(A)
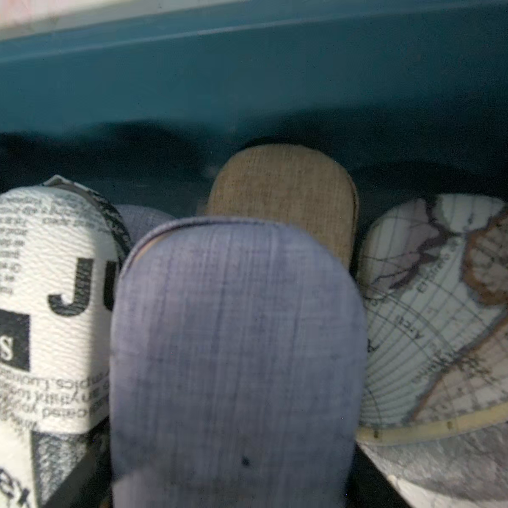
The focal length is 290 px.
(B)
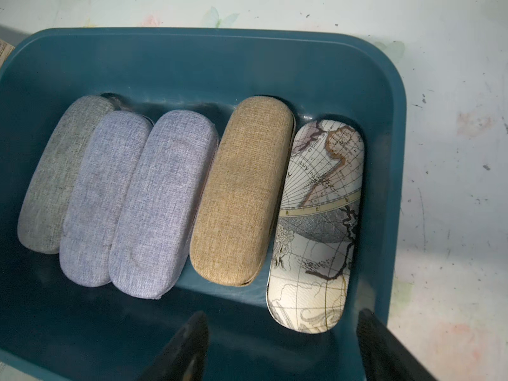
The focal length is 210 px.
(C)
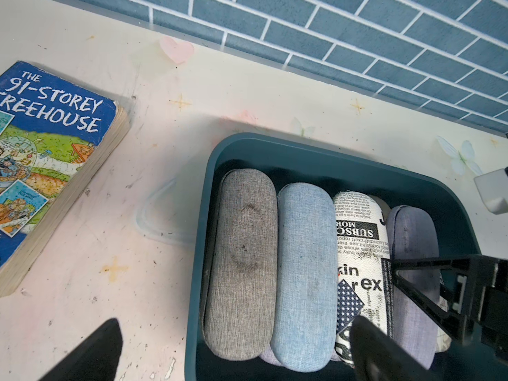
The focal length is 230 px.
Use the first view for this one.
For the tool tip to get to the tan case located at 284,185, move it 0.028 m to the right, 0.062 m up and 0.050 m forward.
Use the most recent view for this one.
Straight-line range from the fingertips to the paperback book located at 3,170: 0.255 m.
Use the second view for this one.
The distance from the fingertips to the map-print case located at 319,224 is 0.081 m.
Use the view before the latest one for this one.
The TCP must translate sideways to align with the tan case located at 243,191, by 0.027 m to the left.
